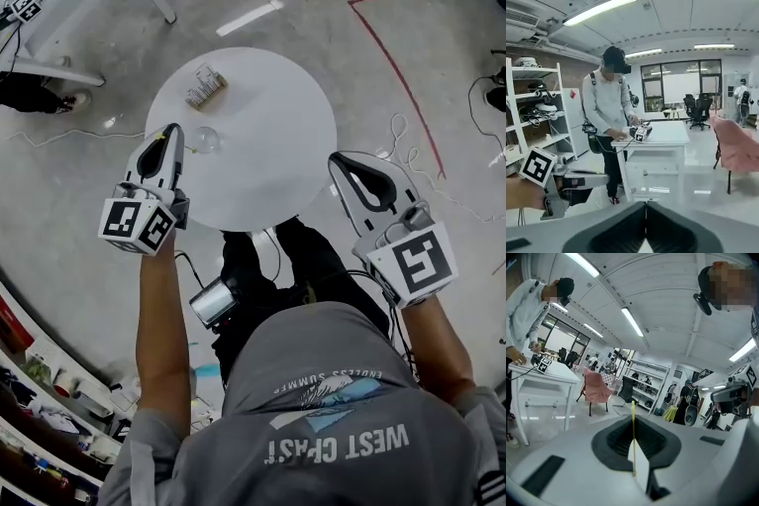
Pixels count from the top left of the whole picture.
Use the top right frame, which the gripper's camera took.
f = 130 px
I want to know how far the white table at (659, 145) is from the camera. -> 0.88m
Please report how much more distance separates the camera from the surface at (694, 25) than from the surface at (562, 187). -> 2.29m
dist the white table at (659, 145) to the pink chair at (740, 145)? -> 0.83m
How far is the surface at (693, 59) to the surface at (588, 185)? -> 5.04m
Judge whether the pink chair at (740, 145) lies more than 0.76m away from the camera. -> yes
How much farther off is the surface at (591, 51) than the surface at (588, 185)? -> 3.60m
